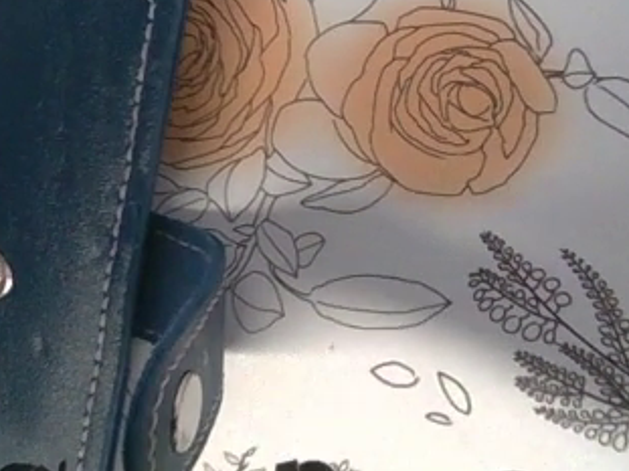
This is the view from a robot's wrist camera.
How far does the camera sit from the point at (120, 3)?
about 11.7 centimeters
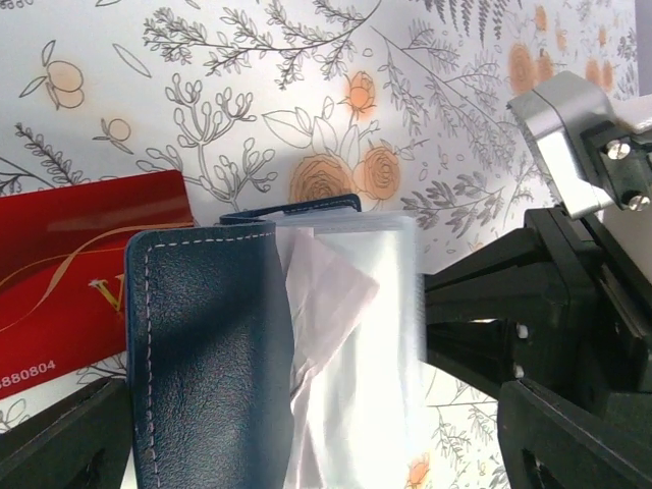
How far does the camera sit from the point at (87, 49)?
about 12.9 centimeters
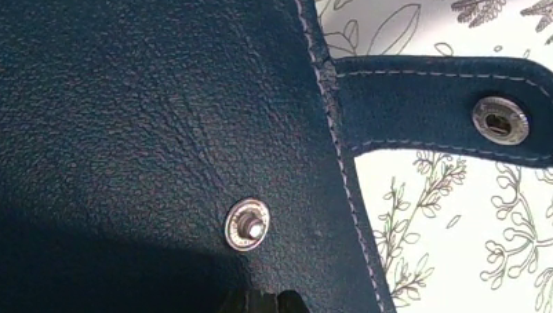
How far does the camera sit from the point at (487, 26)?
about 15.2 centimeters
